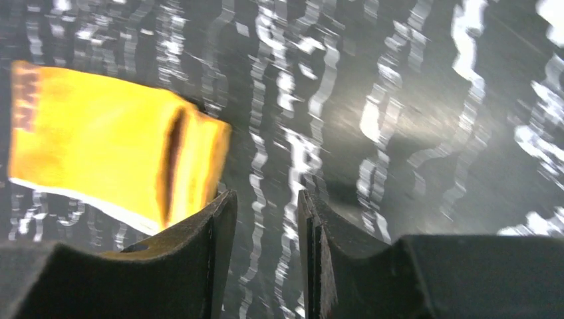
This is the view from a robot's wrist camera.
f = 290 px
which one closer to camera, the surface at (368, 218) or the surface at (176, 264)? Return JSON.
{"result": "surface at (176, 264)"}
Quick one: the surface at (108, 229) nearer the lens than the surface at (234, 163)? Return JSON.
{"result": false}
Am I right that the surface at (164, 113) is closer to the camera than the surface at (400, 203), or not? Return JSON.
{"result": false}
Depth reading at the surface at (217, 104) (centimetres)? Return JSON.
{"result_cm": 25.5}
